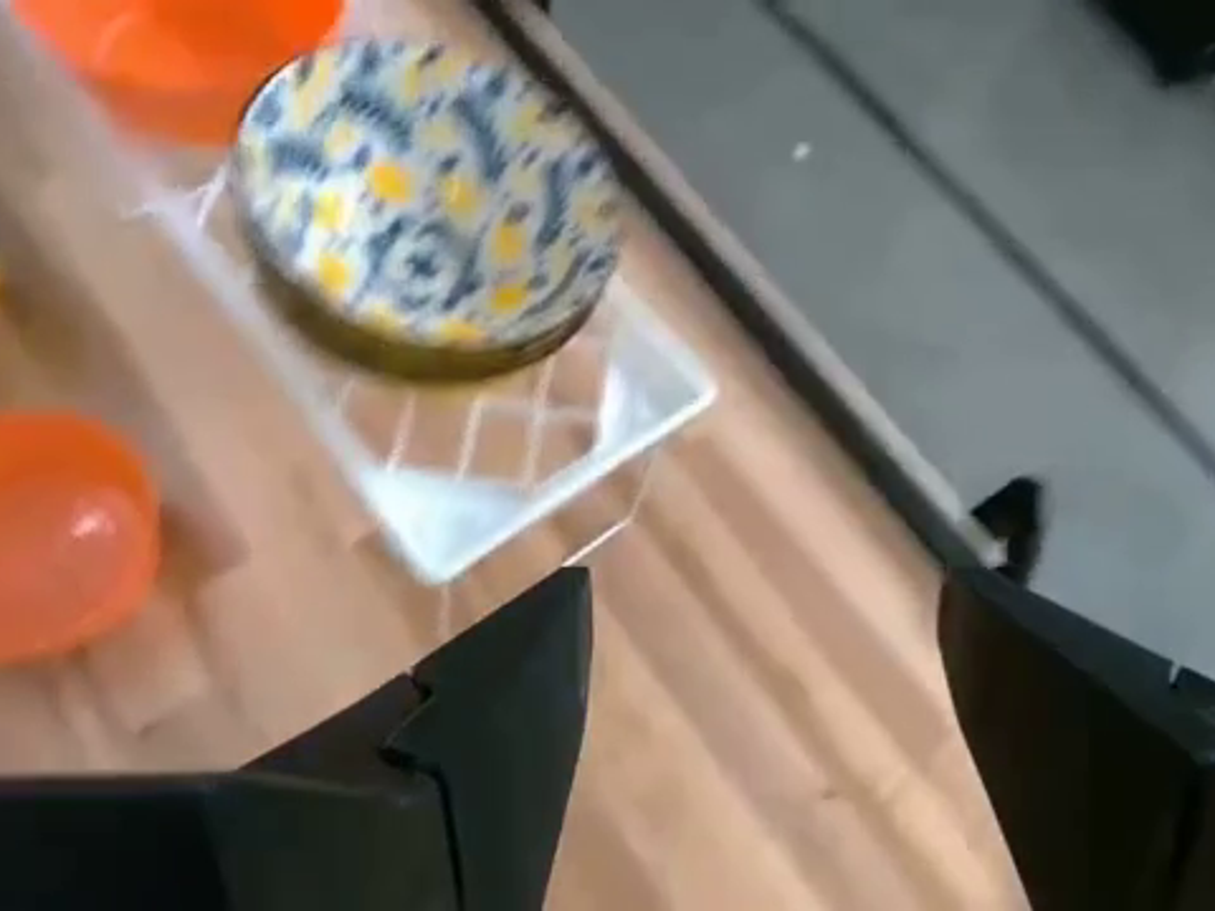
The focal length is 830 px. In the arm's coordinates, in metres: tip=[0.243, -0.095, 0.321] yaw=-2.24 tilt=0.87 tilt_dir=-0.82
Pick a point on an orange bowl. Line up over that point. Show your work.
Orange bowl: pixel (16, 522)
Where the gripper would land: (597, 818)
Offset right in the image ≈ -0.291 m
Offset up in the image ≈ 0.123 m
Image right, in the arm's axes = (cos(yaw), sin(yaw)) = (cos(-2.24), sin(-2.24)) = (-0.620, -0.784)
Image up, in the arm's axes = (-sin(yaw), cos(yaw)) = (0.784, -0.620)
Move = offset right * image right + offset up * image up = -0.291 * (-0.620, -0.784) + 0.123 * (0.784, -0.620) = (0.277, 0.152) m
New position = tip + move = (0.243, -0.095) + (0.277, 0.152) = (0.520, 0.057) m
Distance to move = sqrt(0.277^2 + 0.152^2) = 0.316 m
Already lined up (within 0.02 m)? 0.316 >= 0.02, so no
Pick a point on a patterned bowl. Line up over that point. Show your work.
Patterned bowl: pixel (421, 178)
Where the gripper would land: (597, 818)
Offset right in the image ≈ -0.092 m
Offset up in the image ≈ 0.197 m
Image right, in the arm's axes = (cos(yaw), sin(yaw)) = (cos(-2.24), sin(-2.24)) = (-0.620, -0.784)
Image up, in the arm's axes = (-sin(yaw), cos(yaw)) = (0.784, -0.620)
Move = offset right * image right + offset up * image up = -0.092 * (-0.620, -0.784) + 0.197 * (0.784, -0.620) = (0.211, -0.050) m
New position = tip + move = (0.243, -0.095) + (0.211, -0.050) = (0.454, -0.145) m
Distance to move = sqrt(0.211^2 + (-0.050)^2) = 0.217 m
Already lined up (within 0.02 m)? 0.217 >= 0.02, so no
